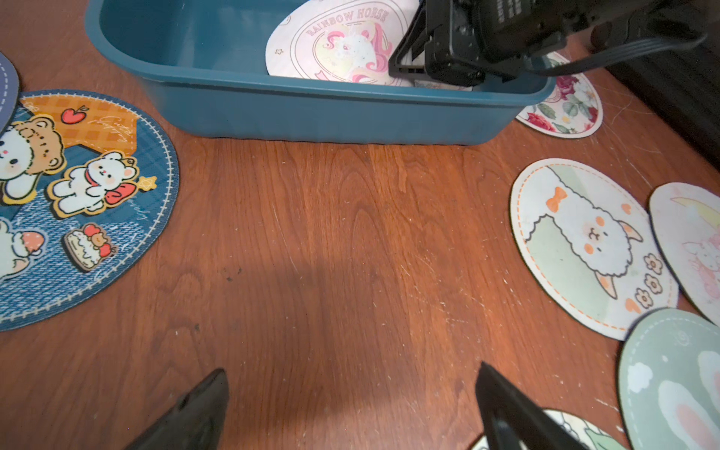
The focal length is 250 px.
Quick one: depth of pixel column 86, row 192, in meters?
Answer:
0.183 m
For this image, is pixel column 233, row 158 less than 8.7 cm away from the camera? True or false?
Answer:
False
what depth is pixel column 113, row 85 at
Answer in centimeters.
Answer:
22.3 cm
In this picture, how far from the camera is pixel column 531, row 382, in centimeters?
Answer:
18.6 cm
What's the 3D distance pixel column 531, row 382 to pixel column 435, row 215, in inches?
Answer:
5.4 in
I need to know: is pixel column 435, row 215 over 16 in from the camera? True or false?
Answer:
False
